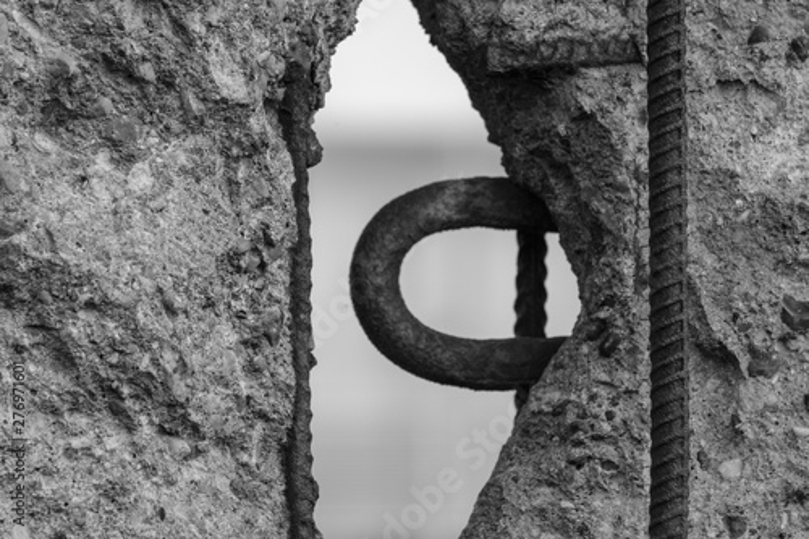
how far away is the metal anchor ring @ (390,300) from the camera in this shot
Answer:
73.9 centimetres
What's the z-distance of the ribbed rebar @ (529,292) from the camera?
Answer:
75.9 centimetres
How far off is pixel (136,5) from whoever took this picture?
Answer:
64.2 centimetres
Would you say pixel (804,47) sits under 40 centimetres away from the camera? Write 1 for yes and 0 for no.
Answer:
0
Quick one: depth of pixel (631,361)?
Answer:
69.1 centimetres
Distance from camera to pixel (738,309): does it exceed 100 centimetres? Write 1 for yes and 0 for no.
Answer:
0
